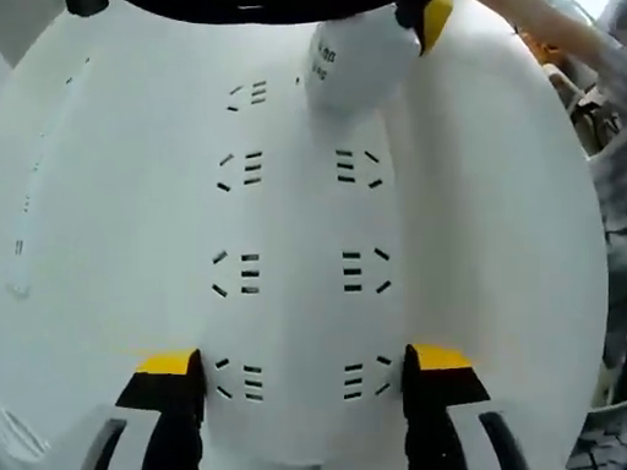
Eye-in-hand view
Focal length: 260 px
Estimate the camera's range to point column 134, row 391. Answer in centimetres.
It's about 6 cm away.

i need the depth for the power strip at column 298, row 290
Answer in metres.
The power strip at column 298, row 290 sits about 0.10 m away.

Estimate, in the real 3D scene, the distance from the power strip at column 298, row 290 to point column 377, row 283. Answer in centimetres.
roughly 3 cm

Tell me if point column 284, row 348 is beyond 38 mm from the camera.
yes

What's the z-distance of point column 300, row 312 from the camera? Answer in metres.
Looks like 0.09 m.

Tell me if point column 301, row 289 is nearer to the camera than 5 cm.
no

